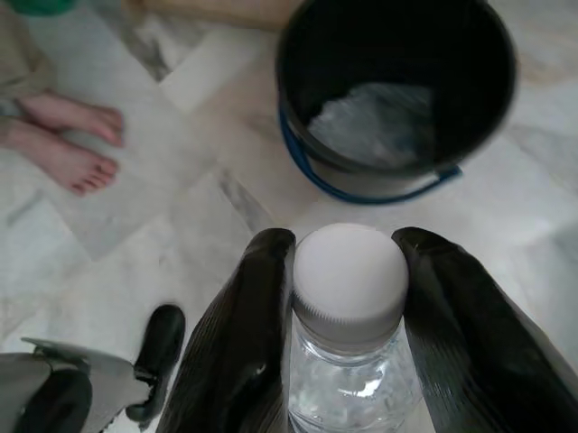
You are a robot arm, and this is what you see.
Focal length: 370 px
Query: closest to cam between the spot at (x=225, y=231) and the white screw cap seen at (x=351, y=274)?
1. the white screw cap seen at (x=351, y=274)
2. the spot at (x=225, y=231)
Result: 1
